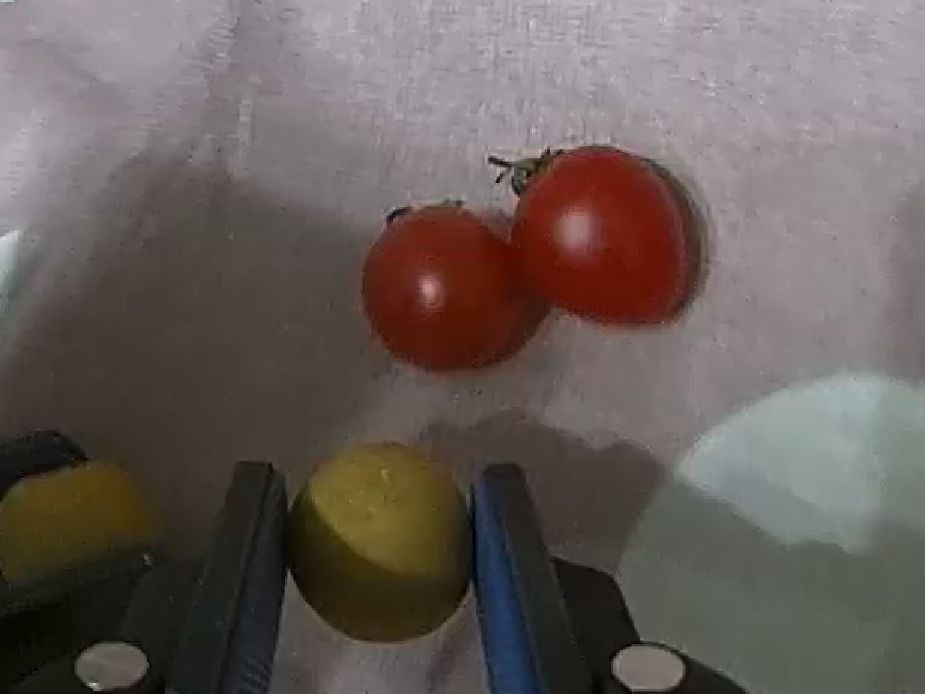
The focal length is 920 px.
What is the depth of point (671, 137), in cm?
15.5
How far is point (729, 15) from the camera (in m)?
0.147
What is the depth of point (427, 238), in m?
0.152
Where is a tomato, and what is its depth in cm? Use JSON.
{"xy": [443, 287], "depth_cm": 14.9}
